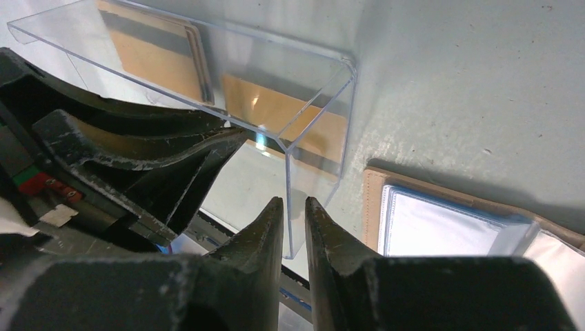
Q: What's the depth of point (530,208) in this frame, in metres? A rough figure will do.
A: Its depth is about 0.14m.
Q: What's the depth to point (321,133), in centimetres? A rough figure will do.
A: Its depth is about 18cm.
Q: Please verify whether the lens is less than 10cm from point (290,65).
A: No.
